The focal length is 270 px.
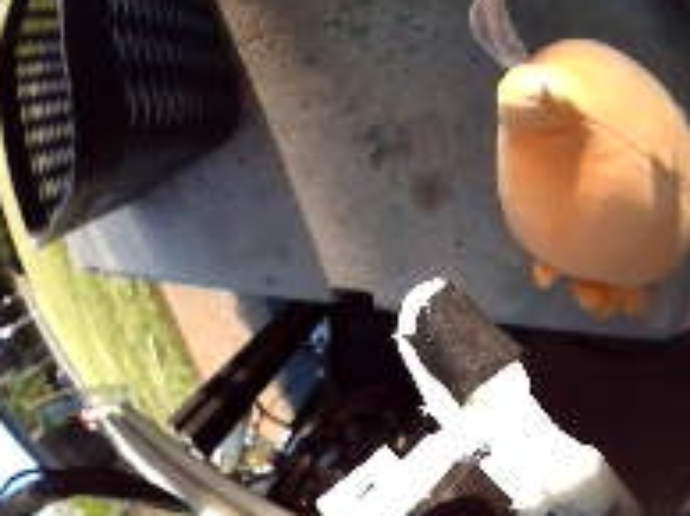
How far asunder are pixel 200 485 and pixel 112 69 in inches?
13.97

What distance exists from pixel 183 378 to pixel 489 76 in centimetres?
235.0

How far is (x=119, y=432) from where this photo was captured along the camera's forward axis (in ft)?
0.795

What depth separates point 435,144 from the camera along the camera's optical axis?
176 millimetres

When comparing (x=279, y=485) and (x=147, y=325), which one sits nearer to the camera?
(x=279, y=485)

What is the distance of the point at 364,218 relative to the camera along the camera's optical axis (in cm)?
21.7

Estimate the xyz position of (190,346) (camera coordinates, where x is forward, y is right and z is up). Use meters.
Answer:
(1.492, -0.983, -0.567)

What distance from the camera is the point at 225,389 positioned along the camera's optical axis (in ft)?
0.888

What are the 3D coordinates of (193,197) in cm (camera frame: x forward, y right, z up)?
(26.7, -16.3, 7.1)

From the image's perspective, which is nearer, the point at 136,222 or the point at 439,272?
the point at 439,272

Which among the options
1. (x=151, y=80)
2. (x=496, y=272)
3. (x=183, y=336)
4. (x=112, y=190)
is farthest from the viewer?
(x=183, y=336)

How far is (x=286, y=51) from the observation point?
0.175m

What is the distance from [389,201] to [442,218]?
0.041 m

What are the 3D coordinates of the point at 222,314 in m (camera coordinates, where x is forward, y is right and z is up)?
(1.211, -0.594, -0.274)

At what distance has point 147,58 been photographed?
0.111 m

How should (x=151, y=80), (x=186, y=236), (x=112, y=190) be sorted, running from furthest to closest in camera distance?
(x=186, y=236), (x=112, y=190), (x=151, y=80)

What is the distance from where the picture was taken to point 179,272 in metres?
0.338

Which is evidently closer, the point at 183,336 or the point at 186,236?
the point at 186,236

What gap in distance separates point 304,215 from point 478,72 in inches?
6.71

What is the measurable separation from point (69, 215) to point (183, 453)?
11.04 inches

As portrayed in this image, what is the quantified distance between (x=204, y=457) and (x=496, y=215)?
1.160ft

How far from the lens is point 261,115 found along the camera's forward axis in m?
0.205

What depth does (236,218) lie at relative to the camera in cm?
26.1
